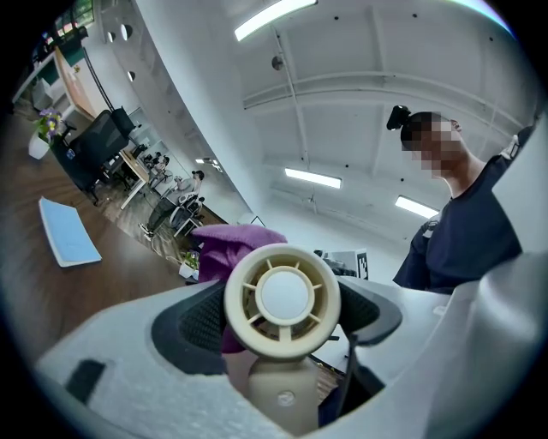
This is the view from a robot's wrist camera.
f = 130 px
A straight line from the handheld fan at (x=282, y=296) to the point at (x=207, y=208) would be five hundred thirty centimetres long.
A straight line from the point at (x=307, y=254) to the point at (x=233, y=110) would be three hundred thirty-eight centimetres long.
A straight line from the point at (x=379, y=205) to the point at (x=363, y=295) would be three hundred eight centimetres long.
